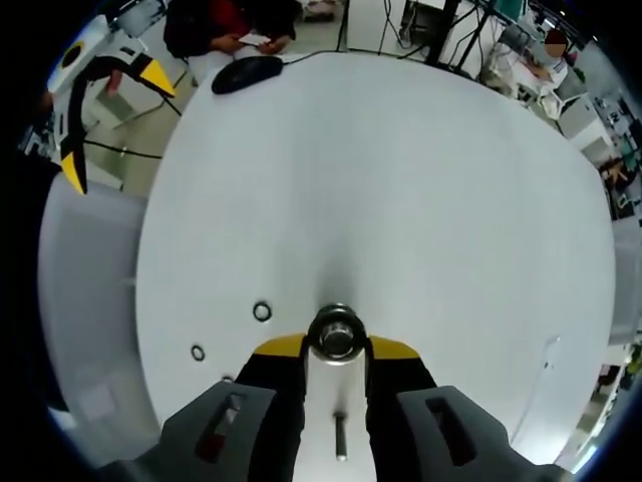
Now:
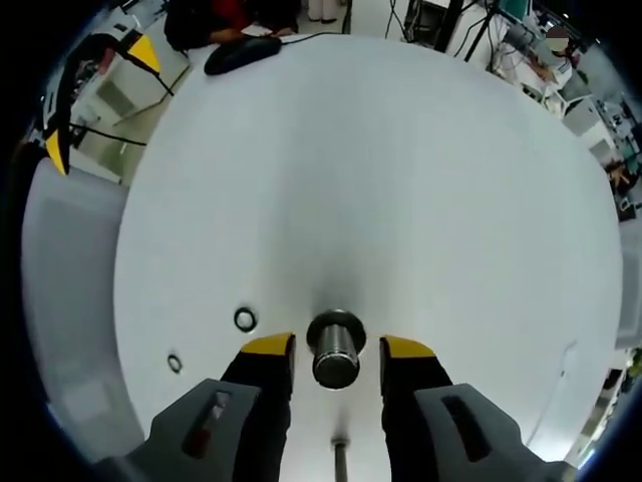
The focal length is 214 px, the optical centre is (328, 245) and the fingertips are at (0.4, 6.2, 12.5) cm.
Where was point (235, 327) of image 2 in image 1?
[253, 318]
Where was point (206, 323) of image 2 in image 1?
[227, 317]
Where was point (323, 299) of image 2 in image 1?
[326, 294]
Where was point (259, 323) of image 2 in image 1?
[272, 315]
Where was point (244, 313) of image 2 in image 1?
[261, 307]
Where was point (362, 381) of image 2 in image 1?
[357, 368]
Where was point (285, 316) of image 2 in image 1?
[294, 309]
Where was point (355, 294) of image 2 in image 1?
[354, 290]
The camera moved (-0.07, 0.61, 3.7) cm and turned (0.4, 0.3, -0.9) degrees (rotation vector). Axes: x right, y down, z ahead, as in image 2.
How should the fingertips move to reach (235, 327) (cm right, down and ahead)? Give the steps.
Match in image 1: (253, 318)
Lens distortion: too large to triangulate
Depth by eye ≈ 14.0 cm
Right of the camera ≈ -6.9 cm
Down from the camera ≈ 6.1 cm
Offset = (right, down, depth) - fingertips = (-6.9, 6.1, 14.0) - (0.4, 6.2, 12.5) = (-7.3, -0.1, 1.5) cm
Between the fingers? no
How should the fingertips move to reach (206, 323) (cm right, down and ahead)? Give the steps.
Match in image 1: (227, 317)
Lens distortion: too large to triangulate
Depth by eye ≈ 14.0 cm
Right of the camera ≈ -9.6 cm
Down from the camera ≈ 6.1 cm
Offset = (right, down, depth) - fingertips = (-9.6, 6.1, 14.0) - (0.4, 6.2, 12.5) = (-10.0, -0.1, 1.5) cm
Between the fingers? no
